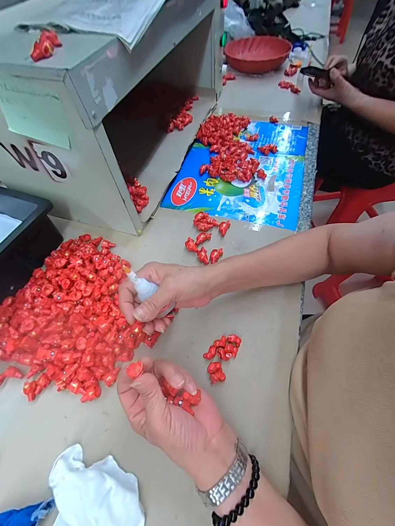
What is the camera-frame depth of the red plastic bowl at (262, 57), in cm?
90.7
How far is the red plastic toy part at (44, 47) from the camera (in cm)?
25.8
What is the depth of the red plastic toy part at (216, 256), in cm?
42.2
